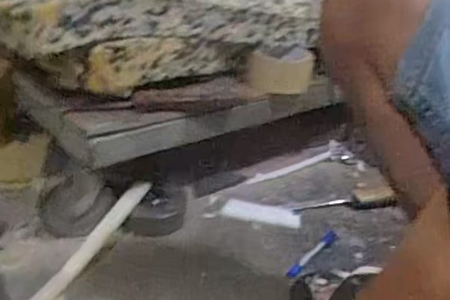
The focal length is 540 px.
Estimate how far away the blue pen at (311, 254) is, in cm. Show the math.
Opposite edges: (288, 277), (335, 233)
Actual span parallel to the image plane ≈ 9.2 cm
Span in the image = √((335 - 288)² + (277 - 233)²) = 64 px
Depth = focal length × actual span / span in the image = 540 × 9.2 / 64 = 77.6 cm
